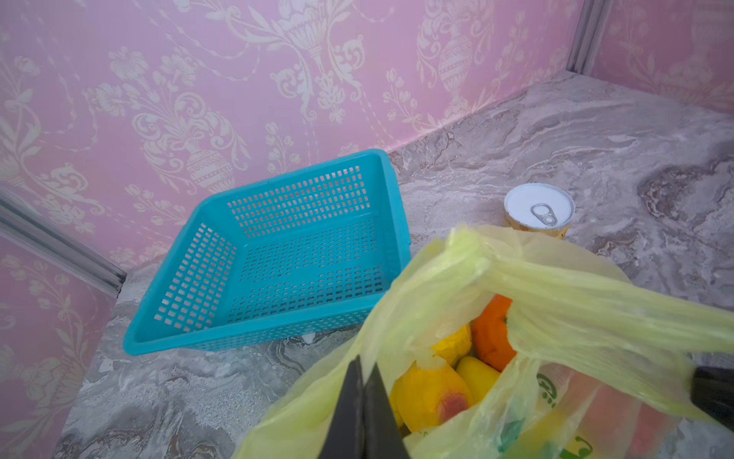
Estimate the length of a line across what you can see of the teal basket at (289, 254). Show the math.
Actual size: about 35.6 cm
Opposite edges: (148, 288), (407, 225)
Apparent size = sqrt((407 - 148)^2 + (288 - 225)^2) = 267 px
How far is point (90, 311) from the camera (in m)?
0.534
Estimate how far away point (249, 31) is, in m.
0.418
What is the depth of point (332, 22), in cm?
44.4
